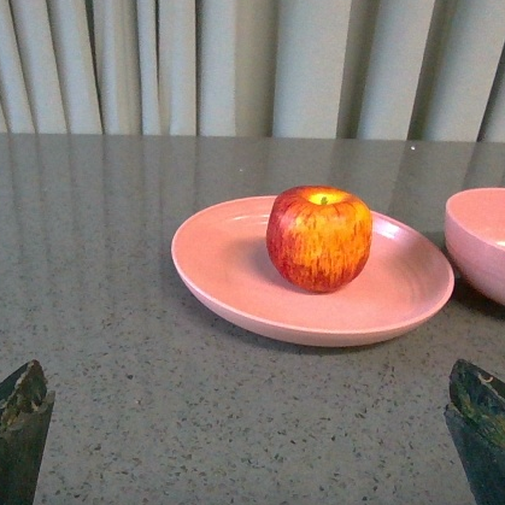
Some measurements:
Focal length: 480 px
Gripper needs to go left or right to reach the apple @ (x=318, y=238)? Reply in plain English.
Relative to the gripper, the apple @ (x=318, y=238) is on the right.
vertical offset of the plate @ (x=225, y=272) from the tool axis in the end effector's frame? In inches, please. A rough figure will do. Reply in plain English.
The up/down move of the end effector in its own frame that lines it up with the plate @ (x=225, y=272) is 5 inches down.
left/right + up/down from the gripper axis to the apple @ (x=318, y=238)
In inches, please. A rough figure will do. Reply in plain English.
To line the gripper up with the apple @ (x=318, y=238) in its own frame, it should move 3 inches right and 3 inches down.
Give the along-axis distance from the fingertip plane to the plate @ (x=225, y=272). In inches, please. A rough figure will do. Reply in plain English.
Only counting the approach direction, the plate @ (x=225, y=272) is forward of the fingertip plane by 9 inches.
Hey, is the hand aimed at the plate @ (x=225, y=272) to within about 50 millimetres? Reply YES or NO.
NO
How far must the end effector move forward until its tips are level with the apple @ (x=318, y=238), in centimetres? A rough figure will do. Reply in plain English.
In the pointing direction, the distance still to close between the jaws and the apple @ (x=318, y=238) is 19 centimetres.
